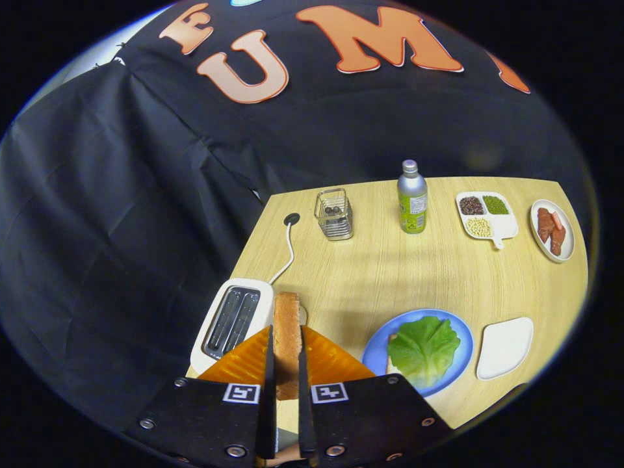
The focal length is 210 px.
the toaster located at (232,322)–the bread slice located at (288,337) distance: 24.4 cm.
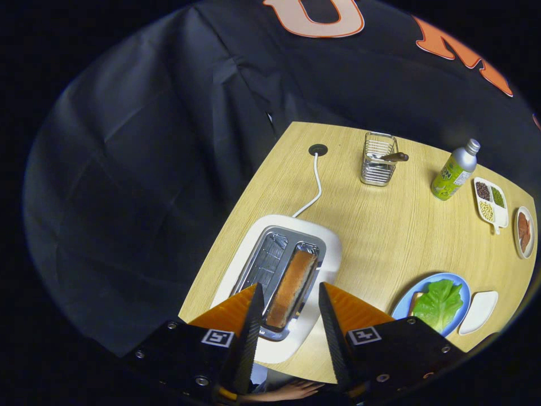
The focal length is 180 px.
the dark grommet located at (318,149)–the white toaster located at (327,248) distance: 39.8 cm.
